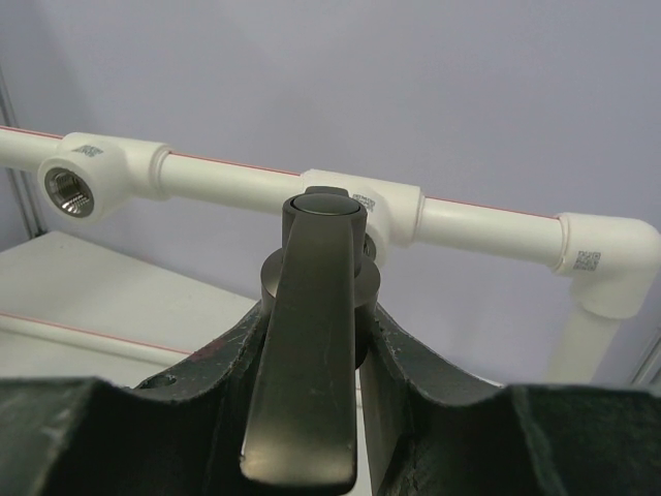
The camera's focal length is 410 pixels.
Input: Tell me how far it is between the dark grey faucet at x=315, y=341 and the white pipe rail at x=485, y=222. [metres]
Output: 0.147 metres
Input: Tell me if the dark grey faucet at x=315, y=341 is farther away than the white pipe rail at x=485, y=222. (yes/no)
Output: no
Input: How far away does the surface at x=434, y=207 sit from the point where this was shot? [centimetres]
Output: 20.7 centimetres
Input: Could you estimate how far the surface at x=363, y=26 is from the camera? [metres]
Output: 0.505 metres
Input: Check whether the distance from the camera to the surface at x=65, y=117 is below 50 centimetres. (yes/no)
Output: no
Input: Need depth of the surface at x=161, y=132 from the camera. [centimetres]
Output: 69.7 centimetres
